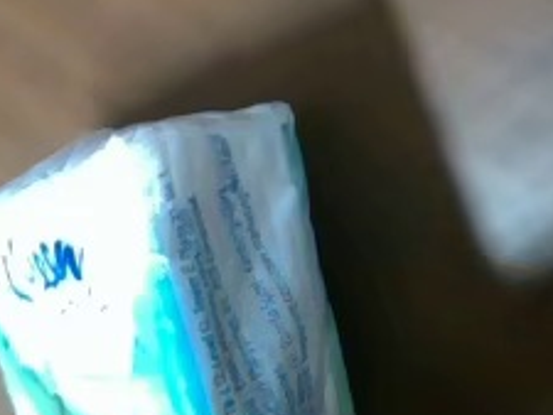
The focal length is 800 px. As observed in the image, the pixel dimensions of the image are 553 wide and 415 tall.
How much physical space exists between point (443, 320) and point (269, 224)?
2.2 cm

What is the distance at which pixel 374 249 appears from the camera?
0.302 feet

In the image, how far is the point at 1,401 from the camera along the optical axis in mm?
170

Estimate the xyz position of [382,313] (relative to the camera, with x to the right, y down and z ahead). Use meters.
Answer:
(0.012, 0.012, 0.094)

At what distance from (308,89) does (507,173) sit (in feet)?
0.08

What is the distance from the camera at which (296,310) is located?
89 mm

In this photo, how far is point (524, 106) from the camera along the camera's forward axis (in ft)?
0.25

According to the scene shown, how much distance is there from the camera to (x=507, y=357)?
85 mm

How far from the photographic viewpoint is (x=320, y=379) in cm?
9.0

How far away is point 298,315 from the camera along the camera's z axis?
0.294 feet

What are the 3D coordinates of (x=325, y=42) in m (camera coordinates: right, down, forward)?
(0.005, -0.018, 0.088)

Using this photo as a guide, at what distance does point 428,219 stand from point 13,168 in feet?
0.27

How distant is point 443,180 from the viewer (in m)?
0.08

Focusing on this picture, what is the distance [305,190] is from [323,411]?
0.98 inches

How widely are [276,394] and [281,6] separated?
0.141 ft

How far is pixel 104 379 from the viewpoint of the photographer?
0.317 feet

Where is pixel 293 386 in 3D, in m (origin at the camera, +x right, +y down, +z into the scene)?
(0.002, 0.020, 0.087)
